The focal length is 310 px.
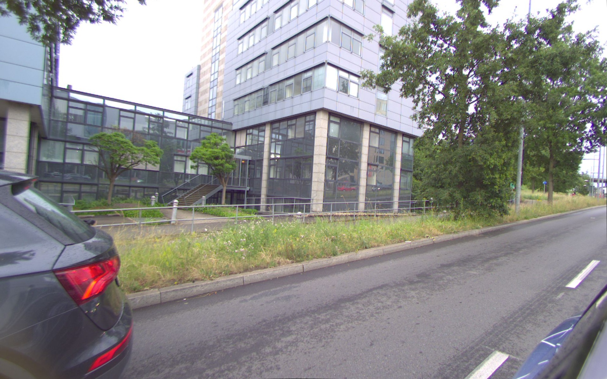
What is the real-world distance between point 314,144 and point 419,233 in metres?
16.6

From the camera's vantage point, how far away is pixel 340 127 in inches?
1000

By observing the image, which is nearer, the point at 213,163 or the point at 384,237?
the point at 384,237

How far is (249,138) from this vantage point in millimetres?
33853

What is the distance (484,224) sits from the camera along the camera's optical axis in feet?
37.8

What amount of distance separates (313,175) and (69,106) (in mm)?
21215

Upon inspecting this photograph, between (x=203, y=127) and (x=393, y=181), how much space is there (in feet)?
69.3

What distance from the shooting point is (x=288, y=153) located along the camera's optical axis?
27.4 metres

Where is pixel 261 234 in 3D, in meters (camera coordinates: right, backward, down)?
(-0.80, -6.68, 0.99)

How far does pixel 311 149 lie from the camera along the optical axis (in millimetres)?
24965

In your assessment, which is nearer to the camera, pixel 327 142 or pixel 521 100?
pixel 521 100

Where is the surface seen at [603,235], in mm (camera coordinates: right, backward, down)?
(9875, -10200, 1564)

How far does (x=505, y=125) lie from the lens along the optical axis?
1295cm

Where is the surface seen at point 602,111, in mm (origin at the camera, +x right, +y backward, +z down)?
(19858, -20557, -4660)

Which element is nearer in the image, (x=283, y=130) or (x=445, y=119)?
(x=445, y=119)

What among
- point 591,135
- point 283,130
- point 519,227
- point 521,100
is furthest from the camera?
point 283,130

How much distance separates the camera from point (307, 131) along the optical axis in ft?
95.4

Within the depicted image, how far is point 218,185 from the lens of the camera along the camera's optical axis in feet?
100

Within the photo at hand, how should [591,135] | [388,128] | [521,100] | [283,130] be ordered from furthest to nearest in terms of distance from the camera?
[283,130]
[388,128]
[591,135]
[521,100]

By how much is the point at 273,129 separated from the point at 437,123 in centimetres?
1946

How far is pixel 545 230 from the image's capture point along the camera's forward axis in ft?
37.5

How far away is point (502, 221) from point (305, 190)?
48.1 feet

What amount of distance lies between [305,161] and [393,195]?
387 inches
